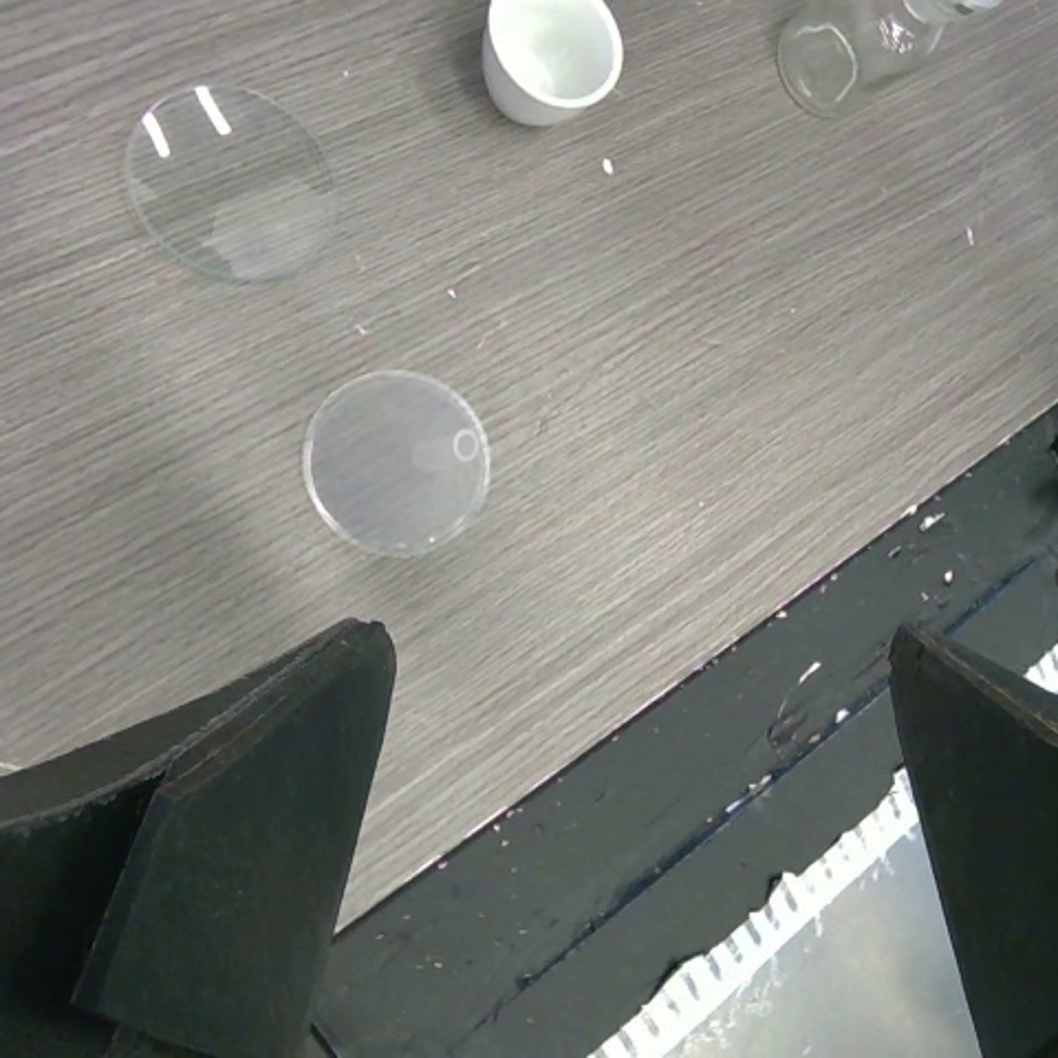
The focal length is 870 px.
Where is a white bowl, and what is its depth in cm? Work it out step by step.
Position in the image: (554, 54)
Endpoints: (481, 63), (622, 63)
Size in the image = 622 - 481 = 141 px
Physical size ~ 4.7 cm
Distance from the camera = focal length * physical size / size in the image = 870 * 4.7 / 141 = 29.0 cm
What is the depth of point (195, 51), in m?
0.268
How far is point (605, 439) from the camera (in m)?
0.333
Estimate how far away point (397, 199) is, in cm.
29.6
